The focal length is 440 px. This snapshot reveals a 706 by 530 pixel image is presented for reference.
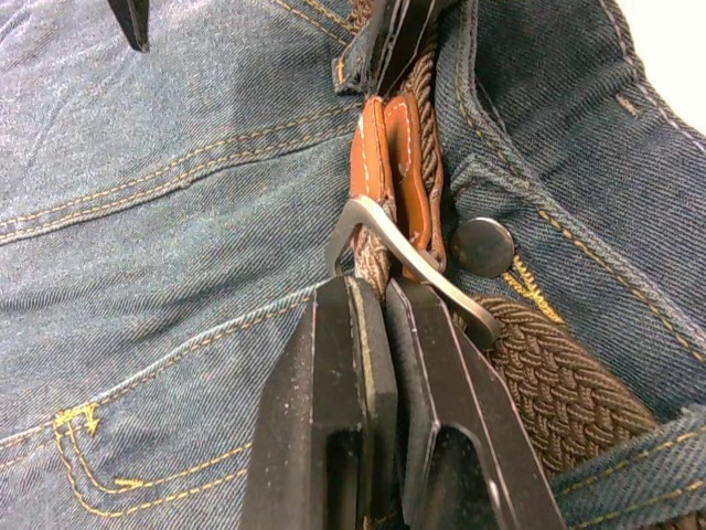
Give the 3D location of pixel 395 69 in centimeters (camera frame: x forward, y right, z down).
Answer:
(11.0, 1.1, -5.0)

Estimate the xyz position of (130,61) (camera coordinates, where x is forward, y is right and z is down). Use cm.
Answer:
(18.0, -9.2, -8.4)

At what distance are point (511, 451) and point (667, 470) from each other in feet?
0.116

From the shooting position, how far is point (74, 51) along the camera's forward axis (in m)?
0.193

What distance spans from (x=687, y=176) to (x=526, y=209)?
0.123 ft

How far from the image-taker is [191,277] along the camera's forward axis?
0.138m

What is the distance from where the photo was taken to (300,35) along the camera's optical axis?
5.88 inches

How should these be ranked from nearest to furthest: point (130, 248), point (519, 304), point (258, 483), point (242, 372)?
point (258, 483), point (519, 304), point (242, 372), point (130, 248)

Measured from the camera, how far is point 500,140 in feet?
0.334

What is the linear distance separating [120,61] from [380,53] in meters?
0.131

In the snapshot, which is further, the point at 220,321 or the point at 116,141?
the point at 116,141

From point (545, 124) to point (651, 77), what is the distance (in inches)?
1.62

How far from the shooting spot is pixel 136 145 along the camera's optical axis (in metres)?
0.167

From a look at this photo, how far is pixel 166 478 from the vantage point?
119 millimetres

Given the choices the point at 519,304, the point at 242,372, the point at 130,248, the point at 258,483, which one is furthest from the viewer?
the point at 130,248

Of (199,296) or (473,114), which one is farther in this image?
(199,296)

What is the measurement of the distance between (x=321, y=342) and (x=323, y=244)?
0.062 m

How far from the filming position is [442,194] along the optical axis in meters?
0.106

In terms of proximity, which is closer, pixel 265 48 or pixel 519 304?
pixel 519 304

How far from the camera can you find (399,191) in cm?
9.9

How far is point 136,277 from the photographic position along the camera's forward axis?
0.491ft

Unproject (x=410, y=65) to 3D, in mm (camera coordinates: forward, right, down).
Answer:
(110, 15, -50)
